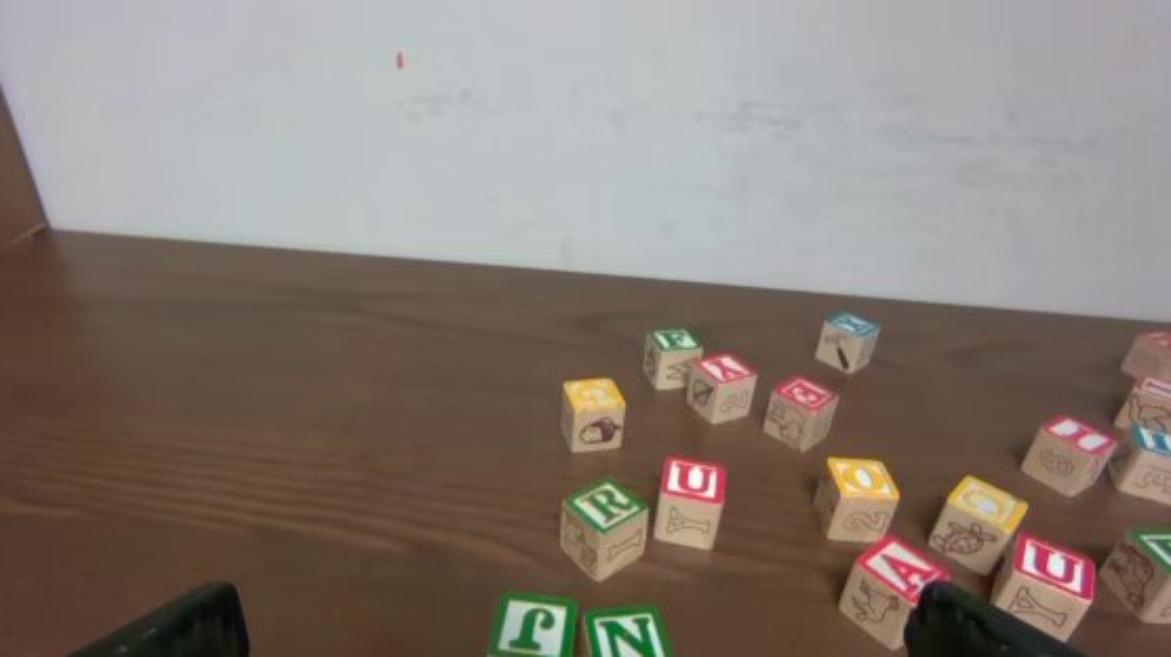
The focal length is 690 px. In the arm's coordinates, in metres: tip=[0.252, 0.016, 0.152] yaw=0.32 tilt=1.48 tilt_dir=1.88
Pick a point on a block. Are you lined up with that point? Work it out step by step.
Block: at (1167, 578)
Where the gripper would land if lowered vertically: below the image
Error right in the image ≈ 0.272 m
Error up in the image ≈ 0.146 m
Image right, in the arm's axes = (cos(yaw), sin(yaw)) = (cos(0.32), sin(0.32)) = (0.949, 0.315)
Image up, in the arm's axes = (-sin(yaw), cos(yaw)) = (-0.315, 0.949)
Move = error right · image right + error up · image up = 0.272 · (0.949, 0.315) + 0.146 · (-0.315, 0.949) = (0.212, 0.224) m
New position = tip + move = (0.252, 0.016) + (0.212, 0.224) = (0.464, 0.240) m
Length of the move = √(0.212² + 0.224²) = 0.308 m
Lined up (within 0.02 m)? 0.308 ≥ 0.02, so no
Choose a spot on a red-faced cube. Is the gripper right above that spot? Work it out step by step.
Red-faced cube: at (1045, 578)
Where the gripper would land if lowered vertically: below the image
Error right in the image ≈ 0.212 m
Error up in the image ≈ 0.140 m
Image right, in the arm's axes = (cos(yaw), sin(yaw)) = (cos(0.32), sin(0.32)) = (0.949, 0.315)
Image up, in the arm's axes = (-sin(yaw), cos(yaw)) = (-0.315, 0.949)
Move = error right · image right + error up · image up = 0.212 · (0.949, 0.315) + 0.140 · (-0.315, 0.949) = (0.157, 0.200) m
New position = tip + move = (0.252, 0.016) + (0.157, 0.200) = (0.409, 0.216) m
Length of the move = √(0.157² + 0.200²) = 0.254 m
Lined up (within 0.02 m)? 0.254 ≥ 0.02, so no
